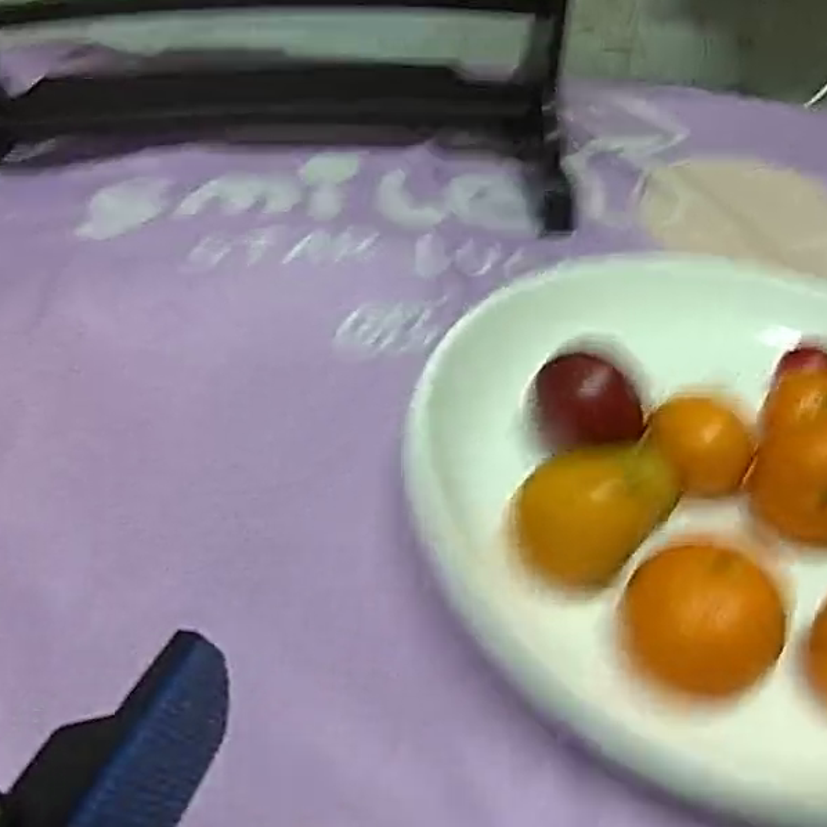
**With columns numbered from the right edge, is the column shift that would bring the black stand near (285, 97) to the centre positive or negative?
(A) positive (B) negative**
(B) negative

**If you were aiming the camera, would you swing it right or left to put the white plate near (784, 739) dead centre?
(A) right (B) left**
(A) right

